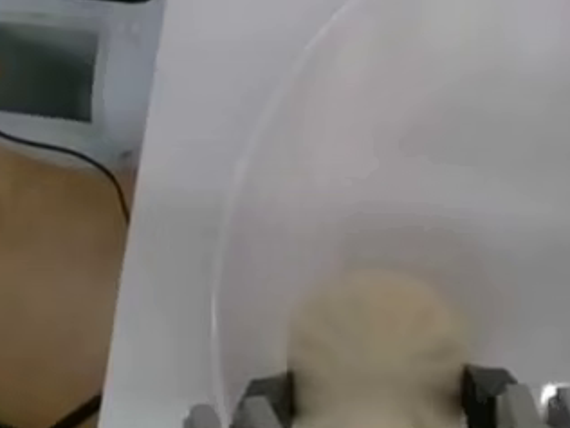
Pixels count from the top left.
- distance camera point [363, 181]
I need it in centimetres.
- 23.7 centimetres
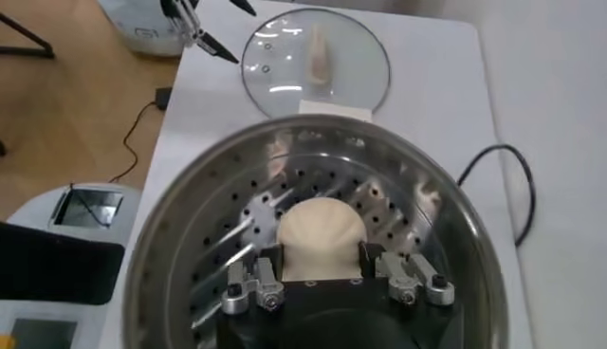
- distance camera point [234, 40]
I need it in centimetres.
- 60.3 centimetres
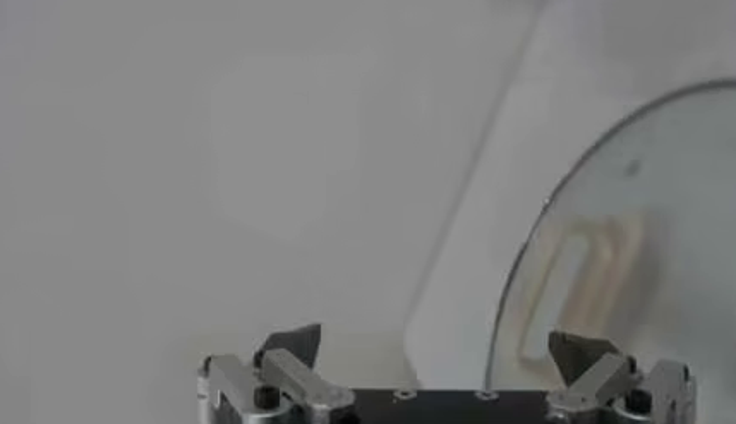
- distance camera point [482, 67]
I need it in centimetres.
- 60.0 centimetres
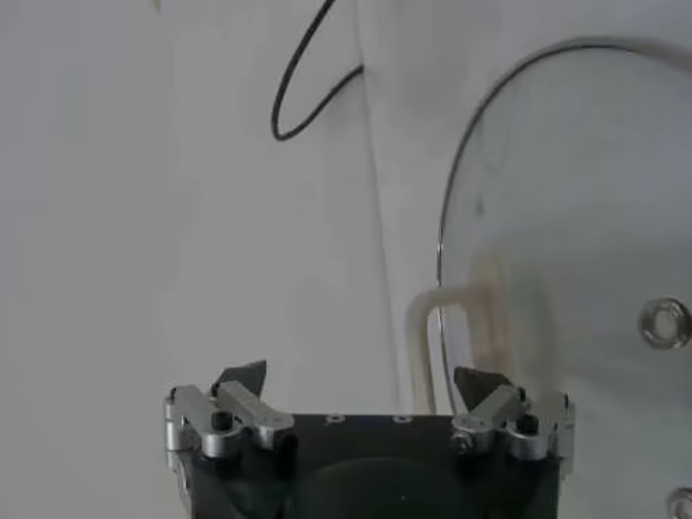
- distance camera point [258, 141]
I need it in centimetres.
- 54.0 centimetres
